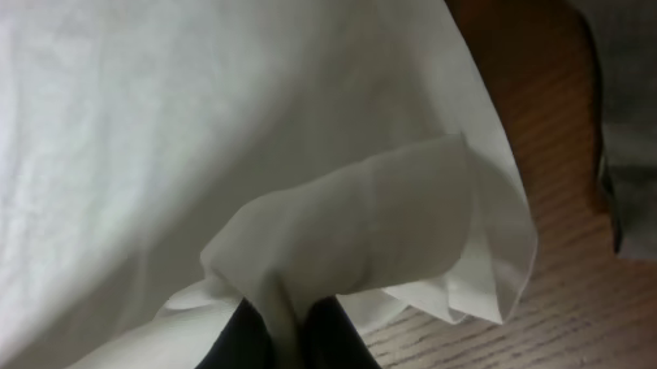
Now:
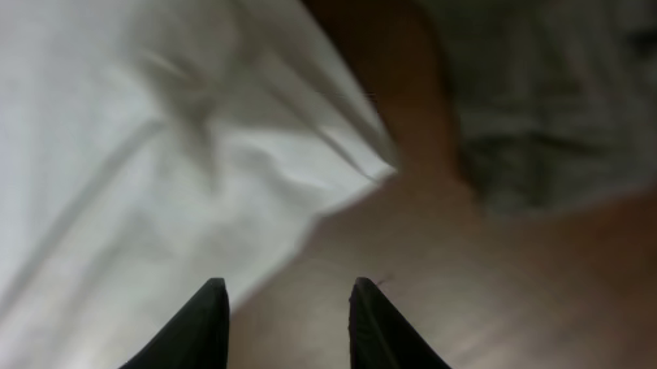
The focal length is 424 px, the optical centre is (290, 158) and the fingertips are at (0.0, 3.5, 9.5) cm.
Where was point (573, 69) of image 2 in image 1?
out of view
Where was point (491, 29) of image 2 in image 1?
out of view
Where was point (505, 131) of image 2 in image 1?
out of view
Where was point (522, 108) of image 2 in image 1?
out of view
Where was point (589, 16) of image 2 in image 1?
out of view
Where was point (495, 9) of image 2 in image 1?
out of view
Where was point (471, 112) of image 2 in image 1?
[622, 139]
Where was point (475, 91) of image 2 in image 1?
[632, 119]
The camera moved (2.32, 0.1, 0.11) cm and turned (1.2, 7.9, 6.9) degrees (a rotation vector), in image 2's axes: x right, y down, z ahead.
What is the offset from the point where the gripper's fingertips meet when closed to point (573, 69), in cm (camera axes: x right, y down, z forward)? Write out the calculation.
Match in image 1: out of view, so can't triangulate
Depth ≈ 12.7 cm
Right of the camera = (x - centre x) × depth / focal length = (573 - 290) × 12.7 / 424 = 8.5 cm
Down from the camera = (y - centre y) × depth / focal length = (69 - 158) × 12.7 / 424 = -2.7 cm
Offset = (right, down, depth) - fingertips = (8.5, -2.7, 12.7) - (0.0, 3.5, 9.5) = (8.5, -6.2, 3.2) cm
Between the fingers? no
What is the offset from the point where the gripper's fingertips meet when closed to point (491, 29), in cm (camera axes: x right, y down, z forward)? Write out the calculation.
Match in image 1: out of view, so can't triangulate
Depth ≈ 13.2 cm
Right of the camera = (x - centre x) × depth / focal length = (491 - 290) × 13.2 / 424 = 6.3 cm
Down from the camera = (y - centre y) × depth / focal length = (29 - 158) × 13.2 / 424 = -4.0 cm
Offset = (right, down, depth) - fingertips = (6.3, -4.0, 13.2) - (0.0, 3.5, 9.5) = (6.3, -7.5, 3.7) cm
Between the fingers? no
